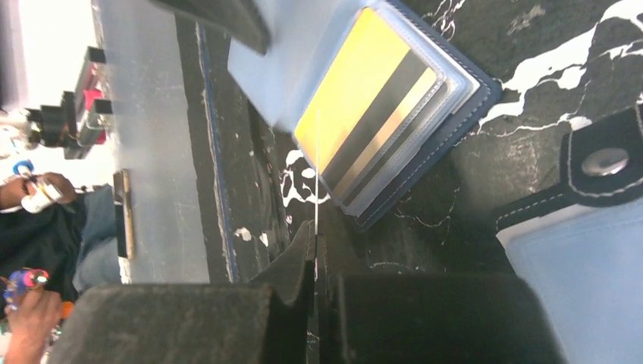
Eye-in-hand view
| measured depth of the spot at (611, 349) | 10.7 centimeters |
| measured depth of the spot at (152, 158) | 48.6 centimeters |
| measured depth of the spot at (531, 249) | 12.3 centimeters |
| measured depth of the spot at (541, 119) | 12.5 centimeters |
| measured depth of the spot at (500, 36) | 13.4 centimeters |
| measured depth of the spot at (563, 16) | 11.8 centimeters |
